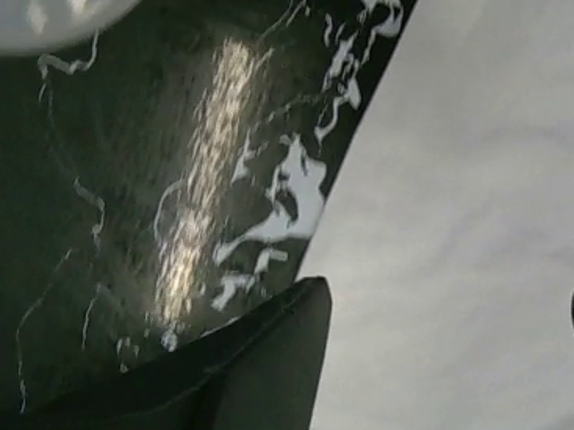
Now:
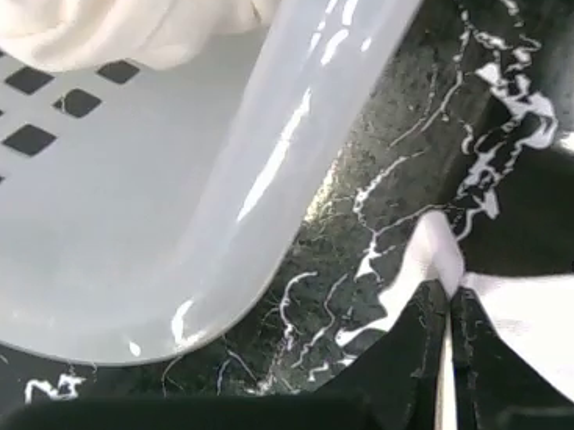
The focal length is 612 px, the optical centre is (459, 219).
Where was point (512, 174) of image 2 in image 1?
[370, 61]
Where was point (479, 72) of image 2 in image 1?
out of view
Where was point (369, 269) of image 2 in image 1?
[244, 171]
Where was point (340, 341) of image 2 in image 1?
[217, 258]
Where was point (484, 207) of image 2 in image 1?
[348, 95]
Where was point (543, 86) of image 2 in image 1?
out of view
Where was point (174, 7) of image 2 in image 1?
out of view
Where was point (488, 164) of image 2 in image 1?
[349, 53]
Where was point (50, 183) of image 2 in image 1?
out of view
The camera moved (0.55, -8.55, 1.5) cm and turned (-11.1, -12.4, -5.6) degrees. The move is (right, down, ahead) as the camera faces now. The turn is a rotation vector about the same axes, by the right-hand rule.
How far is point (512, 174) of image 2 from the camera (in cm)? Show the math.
Match in image 1: (370, 61)
Lens distortion: small
With the camera's turn undone = (370, 61) rotated by (11.1, 12.4, 5.6) degrees = (525, -75)
Shift in y = -75 - 174 = -249 px
Pixels from centre = -75 - 219 = -294 px
Depth = (focal length × move down - pixels from centre × move ahead) / shift = (612 × (-8.55) - (-294) × 1.5) / (-249) = (-5232.6 - (-441)) / (-249) = -4791.6 / (-249) = 19.2 cm
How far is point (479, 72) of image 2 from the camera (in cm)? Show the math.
Match in image 1: out of view, so can't triangulate
Depth ≈ 17.7 cm
